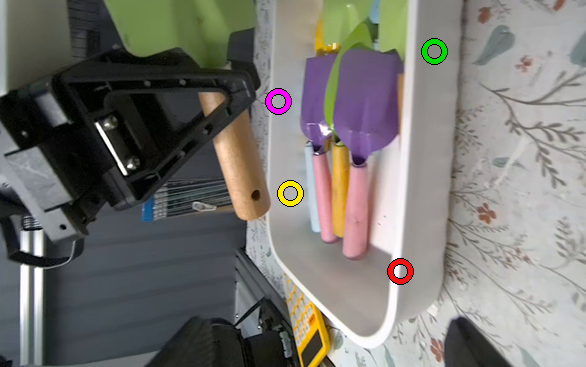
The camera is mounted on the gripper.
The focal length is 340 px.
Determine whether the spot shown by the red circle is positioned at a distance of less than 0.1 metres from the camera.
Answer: no
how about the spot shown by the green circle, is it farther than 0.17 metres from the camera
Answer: yes
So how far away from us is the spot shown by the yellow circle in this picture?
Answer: 0.451 metres
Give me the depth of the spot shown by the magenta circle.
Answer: 0.427 metres
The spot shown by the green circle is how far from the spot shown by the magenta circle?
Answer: 0.237 metres
